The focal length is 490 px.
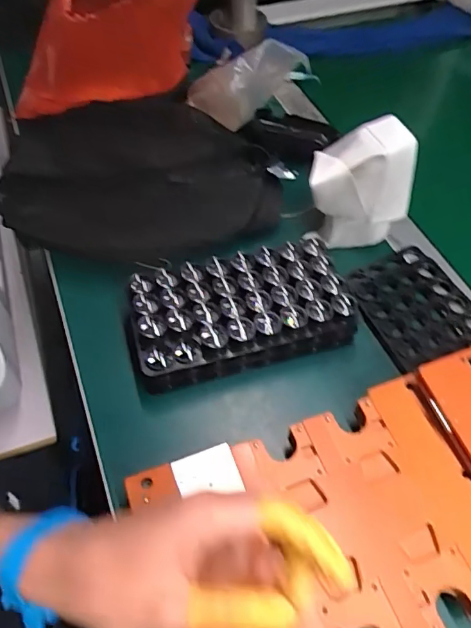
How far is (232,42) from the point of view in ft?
2.256

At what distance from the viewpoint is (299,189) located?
0.597m

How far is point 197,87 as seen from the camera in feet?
1.948

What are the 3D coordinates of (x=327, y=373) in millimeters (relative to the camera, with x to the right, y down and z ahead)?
(82, 53, 443)

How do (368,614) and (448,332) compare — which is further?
(448,332)

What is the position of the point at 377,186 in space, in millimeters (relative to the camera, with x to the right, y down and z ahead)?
(135, -121, 469)

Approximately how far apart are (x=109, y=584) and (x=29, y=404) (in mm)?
458

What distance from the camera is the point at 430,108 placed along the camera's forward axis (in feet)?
3.027

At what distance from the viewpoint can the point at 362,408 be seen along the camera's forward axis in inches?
15.52

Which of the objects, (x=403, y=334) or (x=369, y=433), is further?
(x=403, y=334)

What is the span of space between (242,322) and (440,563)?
22.4 cm

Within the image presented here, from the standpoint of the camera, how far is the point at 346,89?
853 mm

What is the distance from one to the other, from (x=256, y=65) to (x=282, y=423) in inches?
14.36

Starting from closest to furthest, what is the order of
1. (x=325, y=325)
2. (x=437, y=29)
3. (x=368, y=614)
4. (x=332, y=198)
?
(x=368, y=614)
(x=325, y=325)
(x=332, y=198)
(x=437, y=29)

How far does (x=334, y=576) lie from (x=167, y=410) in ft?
0.726

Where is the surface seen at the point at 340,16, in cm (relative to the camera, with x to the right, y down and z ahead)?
(17.8, -50.4, 83.8)

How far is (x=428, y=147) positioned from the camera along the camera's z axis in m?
1.027

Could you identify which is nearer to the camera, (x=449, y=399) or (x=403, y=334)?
(x=449, y=399)

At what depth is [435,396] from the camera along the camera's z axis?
37.5 centimetres

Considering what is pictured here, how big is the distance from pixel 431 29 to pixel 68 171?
2.002 feet

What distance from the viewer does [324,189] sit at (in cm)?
46.8

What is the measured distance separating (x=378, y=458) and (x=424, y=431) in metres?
0.043

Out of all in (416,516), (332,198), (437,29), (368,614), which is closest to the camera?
(368,614)
